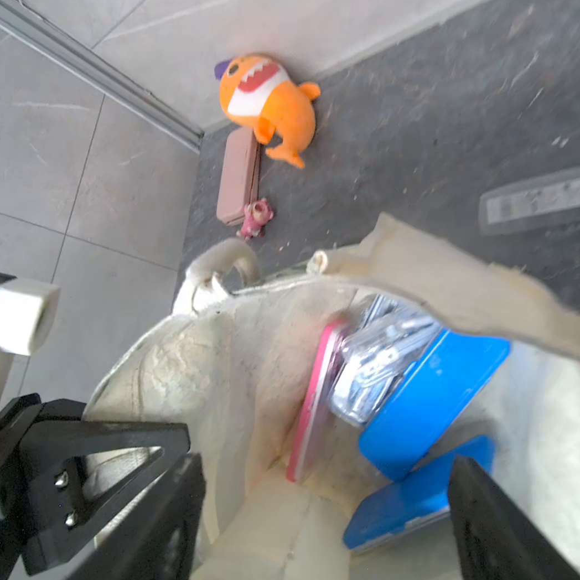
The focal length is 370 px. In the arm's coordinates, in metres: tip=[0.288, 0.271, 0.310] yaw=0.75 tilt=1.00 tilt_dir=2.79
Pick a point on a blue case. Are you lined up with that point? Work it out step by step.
Blue case: pixel (448, 376)
Spot straight below the gripper: (531, 439)
Gap right in the image ≈ -0.036 m
Gap up in the image ≈ 0.043 m
Image right, in the arm's axes = (cos(yaw), sin(yaw)) = (cos(0.75), sin(0.75)) = (0.732, 0.682)
Image up, in the arm's axes = (-sin(yaw), cos(yaw)) = (-0.682, 0.732)
Move = gap right * image right + gap up * image up = -0.036 * (0.732, 0.682) + 0.043 * (-0.682, 0.732) = (-0.056, 0.007) m
Target = tip + move = (0.288, 0.271) + (-0.056, 0.007) = (0.232, 0.278) m
Distance to move = sqrt((-0.056)^2 + 0.007^2) = 0.056 m
Lined up (within 0.02 m)? 0.056 >= 0.02, so no
